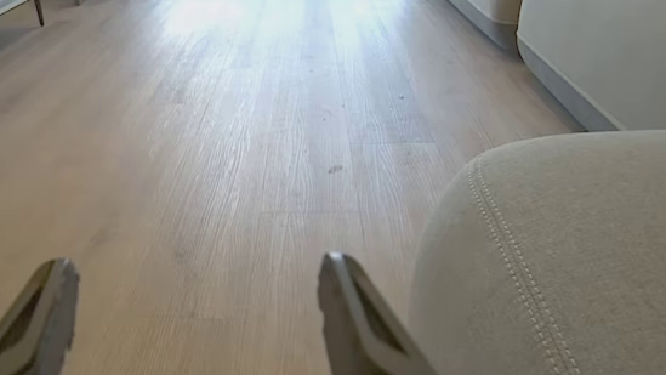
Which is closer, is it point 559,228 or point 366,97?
point 559,228

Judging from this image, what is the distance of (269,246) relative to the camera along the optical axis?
1.02 meters

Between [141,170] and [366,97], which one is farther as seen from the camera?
[366,97]

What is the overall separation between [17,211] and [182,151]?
39.6 cm

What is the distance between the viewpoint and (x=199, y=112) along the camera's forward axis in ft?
5.09

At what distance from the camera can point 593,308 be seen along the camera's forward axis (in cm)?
36.5

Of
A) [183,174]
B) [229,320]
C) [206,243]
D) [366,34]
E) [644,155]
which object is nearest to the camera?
[644,155]

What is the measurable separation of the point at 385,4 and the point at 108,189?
158.4 cm

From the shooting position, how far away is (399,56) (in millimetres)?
1889

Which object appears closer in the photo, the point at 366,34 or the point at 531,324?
the point at 531,324

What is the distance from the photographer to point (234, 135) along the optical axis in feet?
4.66

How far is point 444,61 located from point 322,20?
0.64 meters

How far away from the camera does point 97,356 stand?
0.79 m

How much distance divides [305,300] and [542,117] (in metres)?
0.81

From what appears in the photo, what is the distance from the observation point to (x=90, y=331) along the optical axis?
0.82m

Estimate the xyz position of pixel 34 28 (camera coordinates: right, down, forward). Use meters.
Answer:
(-1.301, -0.707, 2.447)

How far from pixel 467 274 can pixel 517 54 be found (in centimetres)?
146.8

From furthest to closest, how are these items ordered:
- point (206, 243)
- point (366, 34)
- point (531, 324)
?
point (366, 34) → point (206, 243) → point (531, 324)

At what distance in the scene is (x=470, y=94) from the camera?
1603mm

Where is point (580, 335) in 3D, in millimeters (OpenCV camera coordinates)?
(126, 78, 353)

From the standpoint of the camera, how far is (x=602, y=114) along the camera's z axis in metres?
1.24

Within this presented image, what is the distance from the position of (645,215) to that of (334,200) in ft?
2.48

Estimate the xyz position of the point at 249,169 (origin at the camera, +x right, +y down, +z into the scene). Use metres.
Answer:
(-0.175, -0.037, 1.273)
